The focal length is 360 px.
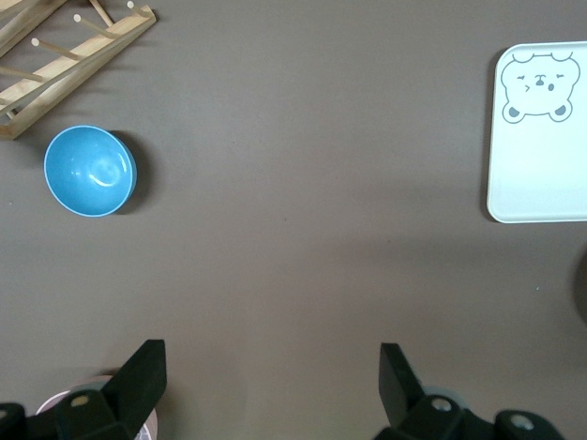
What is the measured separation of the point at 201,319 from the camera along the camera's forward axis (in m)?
0.627

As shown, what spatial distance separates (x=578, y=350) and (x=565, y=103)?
1.360 ft

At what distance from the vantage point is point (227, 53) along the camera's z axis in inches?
21.76

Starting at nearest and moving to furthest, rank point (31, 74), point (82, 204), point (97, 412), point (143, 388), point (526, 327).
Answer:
point (97, 412)
point (143, 388)
point (31, 74)
point (82, 204)
point (526, 327)

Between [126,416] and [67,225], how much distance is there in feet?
1.940

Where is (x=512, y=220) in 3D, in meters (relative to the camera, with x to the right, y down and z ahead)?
(0.350, 0.001, 0.574)

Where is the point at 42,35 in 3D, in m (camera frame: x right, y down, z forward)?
(-0.385, -0.283, 0.560)

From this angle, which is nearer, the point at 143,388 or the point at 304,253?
the point at 143,388

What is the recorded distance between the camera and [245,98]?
56.3 centimetres

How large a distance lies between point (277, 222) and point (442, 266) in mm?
283

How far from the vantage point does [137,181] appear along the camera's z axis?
1.937ft

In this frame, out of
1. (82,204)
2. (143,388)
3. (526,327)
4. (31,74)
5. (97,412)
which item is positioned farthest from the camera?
(526,327)

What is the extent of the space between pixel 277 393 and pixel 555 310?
50.1 cm

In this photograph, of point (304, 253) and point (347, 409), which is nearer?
point (304, 253)

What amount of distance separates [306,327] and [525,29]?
1.882ft

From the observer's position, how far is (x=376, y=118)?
0.562m

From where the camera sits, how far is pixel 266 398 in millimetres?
648

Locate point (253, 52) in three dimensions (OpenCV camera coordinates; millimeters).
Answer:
(-60, -254, 551)

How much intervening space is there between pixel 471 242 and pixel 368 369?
0.279m

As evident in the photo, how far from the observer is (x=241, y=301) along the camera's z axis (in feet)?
2.031

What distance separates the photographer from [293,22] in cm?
54.3

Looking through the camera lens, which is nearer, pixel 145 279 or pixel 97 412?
pixel 97 412

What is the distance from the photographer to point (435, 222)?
58.6 centimetres
